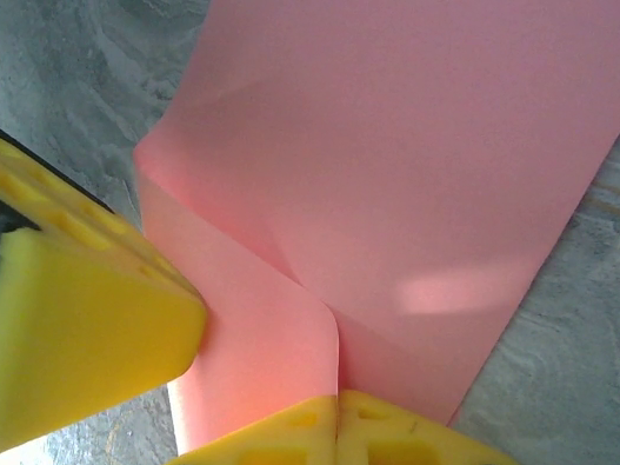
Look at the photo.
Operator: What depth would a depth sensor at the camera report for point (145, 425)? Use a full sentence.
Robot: Point (145, 425) appears at a camera distance of 12.5cm.
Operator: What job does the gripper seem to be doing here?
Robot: Folding a sheet of paper
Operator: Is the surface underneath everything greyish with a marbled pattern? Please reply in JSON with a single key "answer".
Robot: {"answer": "yes"}
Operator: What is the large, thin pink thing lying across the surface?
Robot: It looks like a sheet of paper with one corner folded over.
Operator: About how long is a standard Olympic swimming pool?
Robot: An Olympic swimming pool is 50 metres long.
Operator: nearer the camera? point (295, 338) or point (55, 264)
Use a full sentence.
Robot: Between point (295, 338) and point (55, 264), the lens is nearest to point (55, 264).
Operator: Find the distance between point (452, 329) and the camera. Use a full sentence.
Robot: The distance between the lens and point (452, 329) is 8.5cm.
